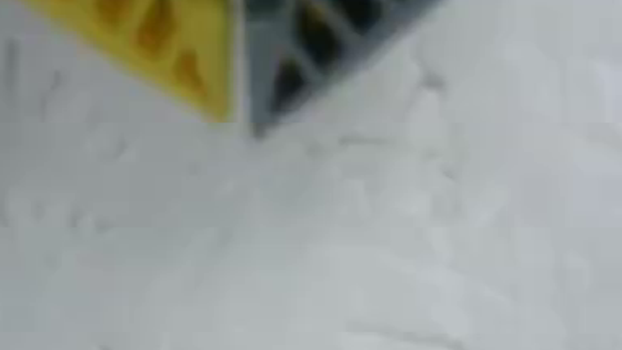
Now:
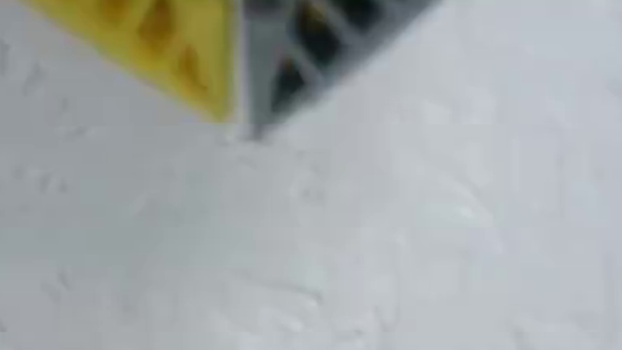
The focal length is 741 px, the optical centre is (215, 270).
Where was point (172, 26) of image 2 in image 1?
moved
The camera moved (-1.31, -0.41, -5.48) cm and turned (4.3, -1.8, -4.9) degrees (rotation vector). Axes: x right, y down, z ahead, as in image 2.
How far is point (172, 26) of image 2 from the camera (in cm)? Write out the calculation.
Same point in image 1: it moved, so can't triangulate
Depth by eye ≈ 9.4 cm
